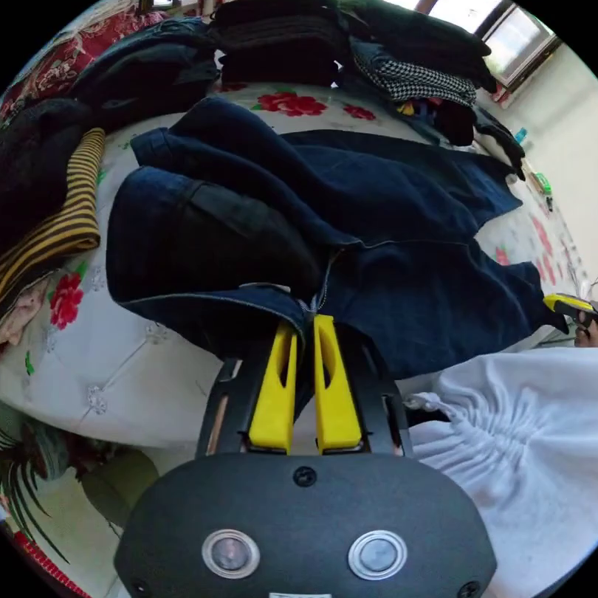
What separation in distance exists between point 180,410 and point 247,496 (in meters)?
0.267

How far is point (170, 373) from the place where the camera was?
0.243 metres

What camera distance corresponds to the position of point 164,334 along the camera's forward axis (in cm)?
25.4

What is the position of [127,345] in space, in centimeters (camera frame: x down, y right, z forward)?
(6.3, -25.4, 23.9)

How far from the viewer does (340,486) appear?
0.130 ft

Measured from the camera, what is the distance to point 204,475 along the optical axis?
0.135 ft

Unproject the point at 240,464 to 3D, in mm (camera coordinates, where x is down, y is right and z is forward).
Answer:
(46, -17, 45)

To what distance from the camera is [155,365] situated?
241 mm

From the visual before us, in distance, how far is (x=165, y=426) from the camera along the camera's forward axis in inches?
8.83

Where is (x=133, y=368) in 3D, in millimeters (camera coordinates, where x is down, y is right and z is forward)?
(93, -240, 233)

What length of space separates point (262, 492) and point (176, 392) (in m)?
0.266

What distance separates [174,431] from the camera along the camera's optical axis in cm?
22.6

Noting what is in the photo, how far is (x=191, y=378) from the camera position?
246 millimetres

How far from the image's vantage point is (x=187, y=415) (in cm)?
23.4
